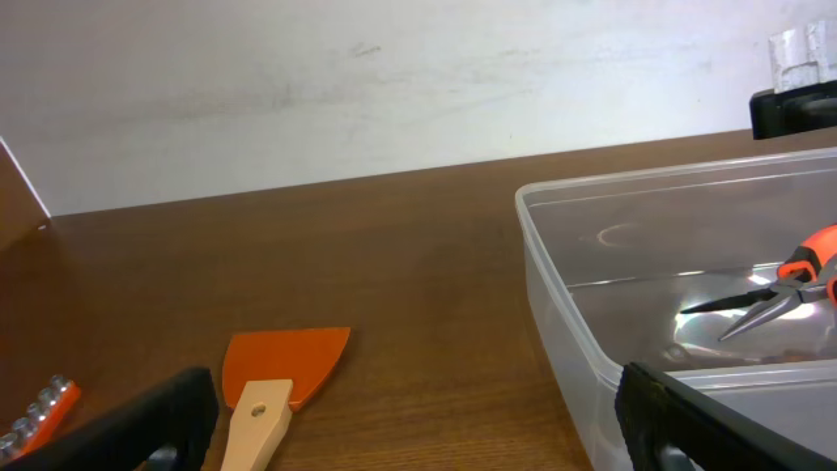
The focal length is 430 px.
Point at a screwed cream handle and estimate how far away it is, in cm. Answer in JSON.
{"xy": [263, 412], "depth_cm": 27.8}
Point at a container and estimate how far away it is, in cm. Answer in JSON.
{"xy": [651, 241], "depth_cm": 34.4}
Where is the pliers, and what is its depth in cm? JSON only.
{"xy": [803, 285], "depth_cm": 27.2}
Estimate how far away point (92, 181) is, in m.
0.608
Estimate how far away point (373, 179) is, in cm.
60.8
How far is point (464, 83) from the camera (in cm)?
56.2
